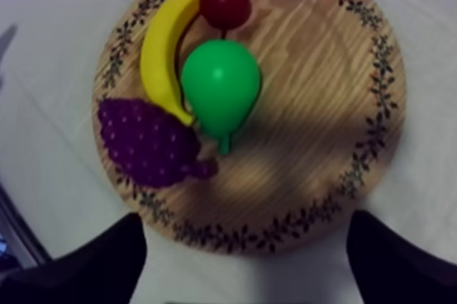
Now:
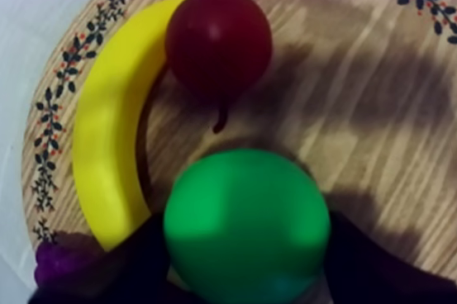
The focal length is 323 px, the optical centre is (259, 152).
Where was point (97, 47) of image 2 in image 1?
[159, 3]
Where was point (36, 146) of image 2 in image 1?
[112, 52]
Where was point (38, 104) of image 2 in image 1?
[117, 30]
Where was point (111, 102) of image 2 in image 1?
[168, 23]
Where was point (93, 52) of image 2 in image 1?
[157, 5]
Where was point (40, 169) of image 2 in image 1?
[111, 65]
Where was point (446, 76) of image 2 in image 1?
[342, 26]
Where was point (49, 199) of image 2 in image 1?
[113, 81]
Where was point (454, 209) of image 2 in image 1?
[345, 96]
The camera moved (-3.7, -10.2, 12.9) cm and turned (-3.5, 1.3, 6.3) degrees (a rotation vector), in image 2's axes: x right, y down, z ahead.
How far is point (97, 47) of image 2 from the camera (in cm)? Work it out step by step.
Same point in image 1: (159, 3)
Lens distortion: too large to triangulate
Depth ≈ 16.0 cm
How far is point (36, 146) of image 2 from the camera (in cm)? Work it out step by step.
Same point in image 1: (112, 52)
Lens distortion: too large to triangulate
Depth ≈ 16.4 cm
